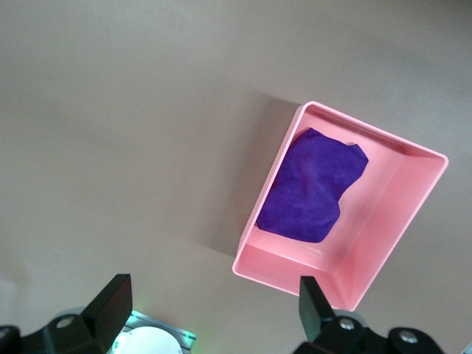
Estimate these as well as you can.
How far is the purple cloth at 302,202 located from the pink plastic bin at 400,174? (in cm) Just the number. 18.8
